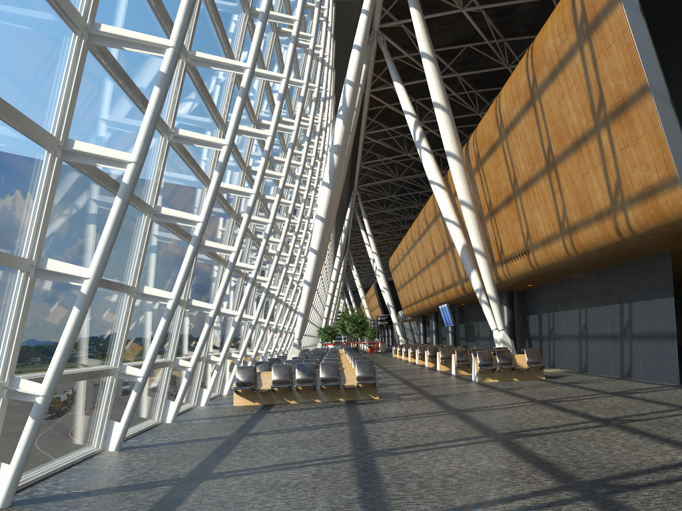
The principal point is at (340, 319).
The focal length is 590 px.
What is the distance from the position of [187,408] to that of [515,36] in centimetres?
2969

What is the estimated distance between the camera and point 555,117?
13154 millimetres

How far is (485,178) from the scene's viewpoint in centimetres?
1900

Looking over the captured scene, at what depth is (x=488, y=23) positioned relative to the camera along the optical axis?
29.4 m

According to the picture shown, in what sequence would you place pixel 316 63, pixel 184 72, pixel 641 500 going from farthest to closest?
pixel 316 63 > pixel 184 72 > pixel 641 500

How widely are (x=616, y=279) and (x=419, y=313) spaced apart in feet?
89.2

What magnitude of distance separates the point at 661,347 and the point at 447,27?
23.1 meters

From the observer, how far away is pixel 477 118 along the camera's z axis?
44832 mm

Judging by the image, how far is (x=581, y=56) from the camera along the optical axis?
448 inches

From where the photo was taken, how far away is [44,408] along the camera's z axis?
5269mm

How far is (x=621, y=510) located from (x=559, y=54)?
10722 mm

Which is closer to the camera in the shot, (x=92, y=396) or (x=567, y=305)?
(x=92, y=396)

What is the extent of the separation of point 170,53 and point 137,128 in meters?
2.02

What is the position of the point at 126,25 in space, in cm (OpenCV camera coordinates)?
(-231, -316, 632)

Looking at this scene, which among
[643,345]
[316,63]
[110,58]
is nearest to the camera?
[110,58]

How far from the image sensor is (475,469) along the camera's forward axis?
19.3ft

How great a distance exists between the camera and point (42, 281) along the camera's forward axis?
569 cm

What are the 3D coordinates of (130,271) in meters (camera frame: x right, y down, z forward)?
(-2.83, -0.65, 7.89)

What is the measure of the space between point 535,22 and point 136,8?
100.0 ft

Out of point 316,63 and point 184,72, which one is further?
point 316,63

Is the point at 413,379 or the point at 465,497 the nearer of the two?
the point at 465,497

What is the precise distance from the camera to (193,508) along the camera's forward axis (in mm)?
4935

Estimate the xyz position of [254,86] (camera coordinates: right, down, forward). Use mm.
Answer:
(-1911, -5114, 12909)
